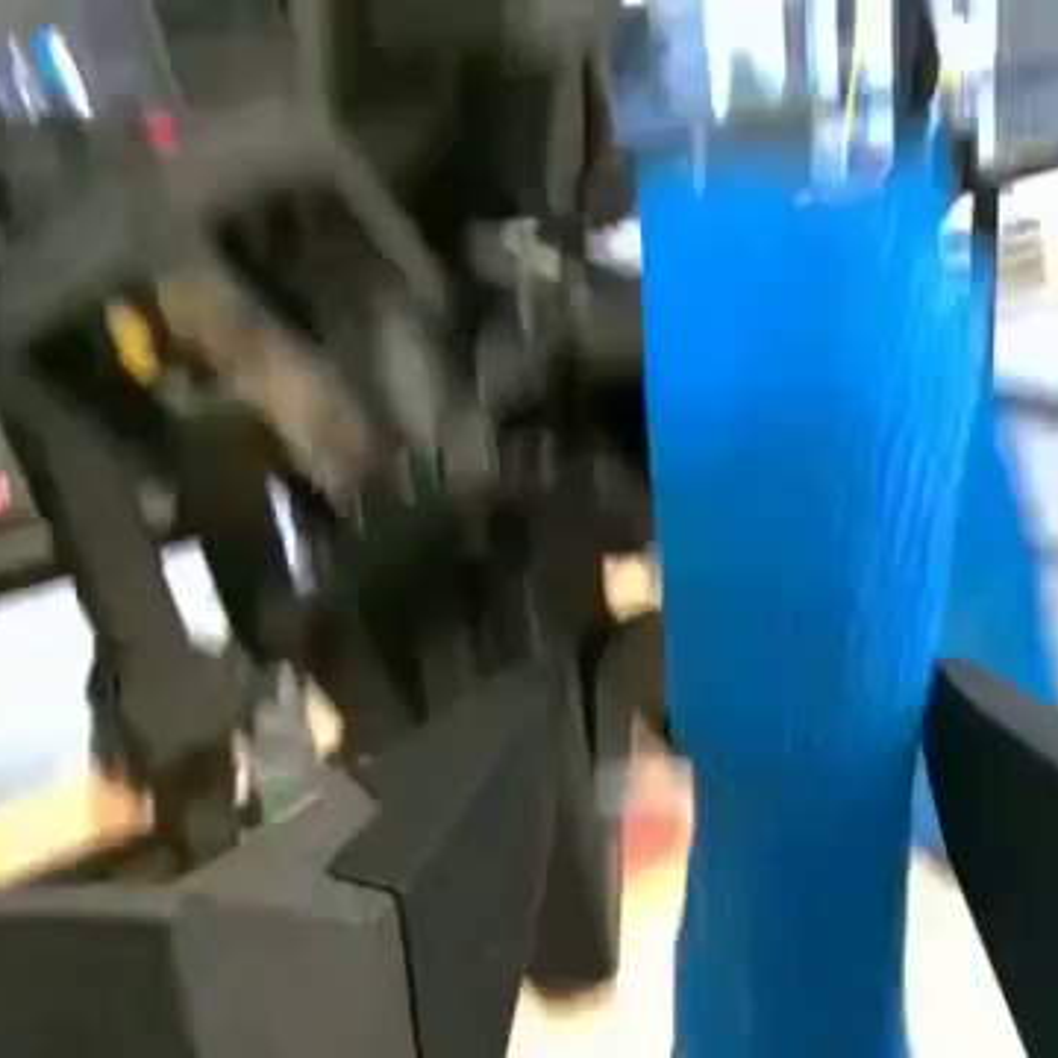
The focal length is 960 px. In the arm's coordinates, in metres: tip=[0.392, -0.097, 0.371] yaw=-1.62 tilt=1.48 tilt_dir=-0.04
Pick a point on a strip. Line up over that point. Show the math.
Strip: at (803, 592)
Going straight down, the gripper lands at: (747, 695)
Gap right in the image ≈ 0.007 m
Gap up in the image ≈ -0.012 m (measured parallel to the ground, though from here the point appears above the landing spot)
Image right, in the arm's axes = (cos(yaw), sin(yaw)) = (cos(-1.62), sin(-1.62)) = (-0.049, -0.999)
Image up, in the arm's axes = (-sin(yaw), cos(yaw)) = (0.999, -0.049)
Move = gap right × image right + gap up × image up = 0.007 × (-0.049, -0.999) + (-0.012) × (0.999, -0.049) = (-0.012, -0.006) m
Goal = tip + move = (0.392, -0.097) + (-0.012, -0.006) = (0.380, -0.103) m
Length of the move = √((-0.012)² + (-0.006)²) = 0.013 m
Lined up already (within 0.02 m)? 0.013 < 0.02, so yes
